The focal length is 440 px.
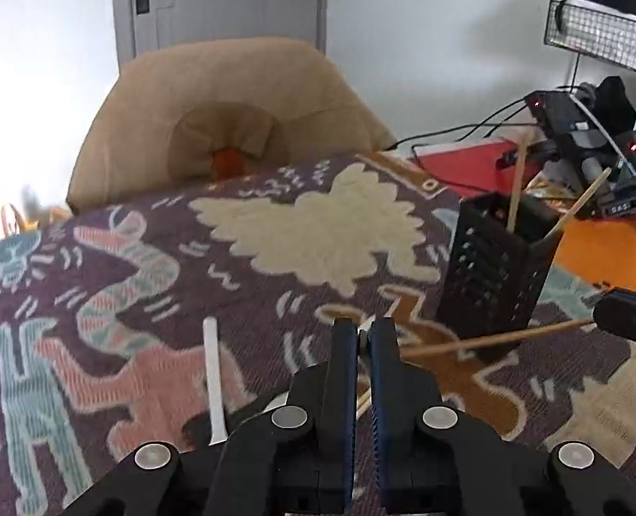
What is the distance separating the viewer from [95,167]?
661 mm

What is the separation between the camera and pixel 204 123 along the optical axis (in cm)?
73.2

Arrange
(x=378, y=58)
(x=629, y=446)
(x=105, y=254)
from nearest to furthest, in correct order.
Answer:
1. (x=629, y=446)
2. (x=105, y=254)
3. (x=378, y=58)

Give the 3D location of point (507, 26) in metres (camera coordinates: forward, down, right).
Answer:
(0.919, -0.579, 0.469)

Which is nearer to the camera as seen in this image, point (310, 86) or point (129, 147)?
point (129, 147)

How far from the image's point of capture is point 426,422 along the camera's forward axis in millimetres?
74

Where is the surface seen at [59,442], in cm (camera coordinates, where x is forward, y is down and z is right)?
(27.9, 14.7, -20.4)

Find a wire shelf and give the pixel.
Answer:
[618, 34]

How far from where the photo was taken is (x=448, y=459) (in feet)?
0.221

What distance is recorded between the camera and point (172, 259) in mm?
471

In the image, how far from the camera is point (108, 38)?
1377mm

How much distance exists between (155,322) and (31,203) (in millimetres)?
1616

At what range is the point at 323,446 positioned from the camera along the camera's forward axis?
0.241ft

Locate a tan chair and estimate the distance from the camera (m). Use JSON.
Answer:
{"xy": [228, 120], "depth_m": 0.747}

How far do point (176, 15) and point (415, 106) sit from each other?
980 millimetres

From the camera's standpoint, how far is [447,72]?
3.859 feet

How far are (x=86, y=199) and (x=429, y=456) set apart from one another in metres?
0.744

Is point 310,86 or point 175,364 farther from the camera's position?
point 310,86

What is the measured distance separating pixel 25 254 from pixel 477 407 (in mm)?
525
